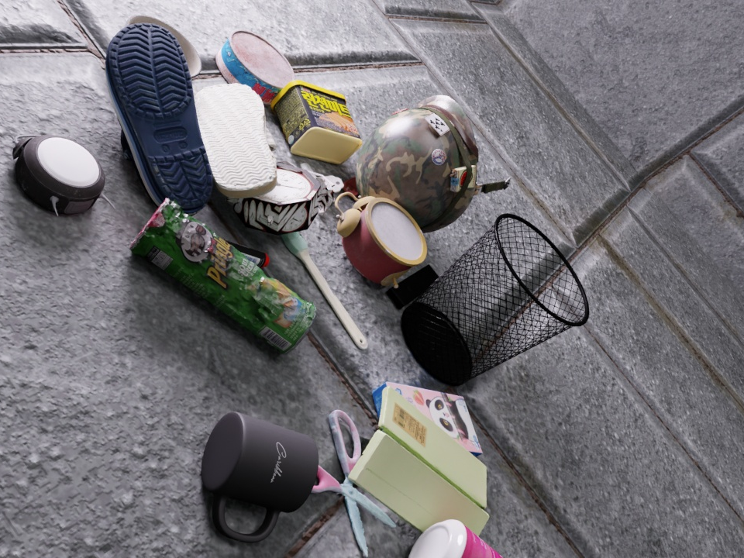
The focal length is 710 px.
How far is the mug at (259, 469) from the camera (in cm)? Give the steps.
Edges: (243, 413), (243, 542)
True size across the view ~ 12.4 cm
Apparent size = 542 - 413 = 129 px
Depth = focal length * true size / apparent size = 710 * 12.4 / 129 = 68.2 cm
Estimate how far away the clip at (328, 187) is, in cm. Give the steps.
Edges: (303, 162), (323, 213)
True size across the view ~ 8.6 cm
Apparent size = sqrt((323 - 303)**2 + (213 - 162)**2) = 55 px
Depth = focal length * true size / apparent size = 710 * 8.6 / 55 = 111.0 cm
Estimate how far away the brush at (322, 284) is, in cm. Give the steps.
Edges: (288, 233), (368, 347)
True size across the view ~ 19.2 cm
Apparent size = sqrt((368 - 288)**2 + (347 - 233)**2) = 139 px
Depth = focal length * true size / apparent size = 710 * 19.2 / 139 = 98.1 cm
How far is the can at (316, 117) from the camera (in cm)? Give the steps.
Edges: (297, 80), (335, 164)
True size across the view ~ 15.3 cm
Apparent size = sqrt((335 - 297)**2 + (164 - 80)**2) = 92 px
Depth = focal length * true size / apparent size = 710 * 15.3 / 92 = 118.1 cm
